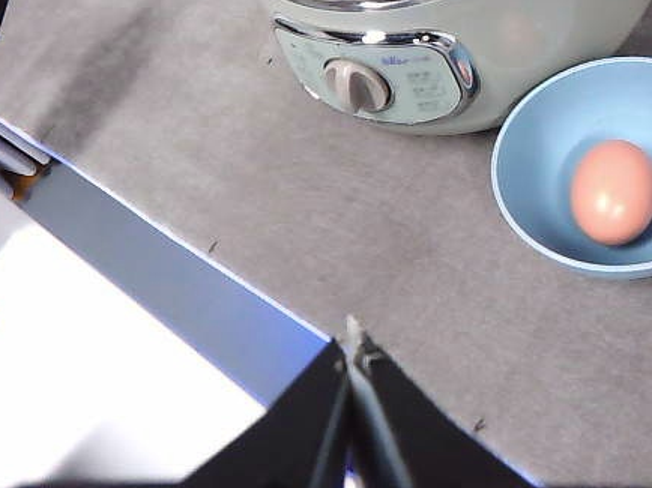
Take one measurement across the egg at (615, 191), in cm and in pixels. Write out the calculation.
True size ≈ 5.6 cm
Edges: (615, 140), (615, 245)
Apparent size = 245 - 140 = 105 px
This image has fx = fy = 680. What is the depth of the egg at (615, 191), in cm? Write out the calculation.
Depth = focal length · true size / apparent size = 680 · 5.6 / 105 = 36.3 cm
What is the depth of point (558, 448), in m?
0.342
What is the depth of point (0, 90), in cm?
63.2
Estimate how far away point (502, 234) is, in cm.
40.1
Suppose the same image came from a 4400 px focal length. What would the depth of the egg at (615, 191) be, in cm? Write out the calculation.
Depth = focal length · true size / apparent size = 4400 · 5.6 / 105 = 234.7 cm
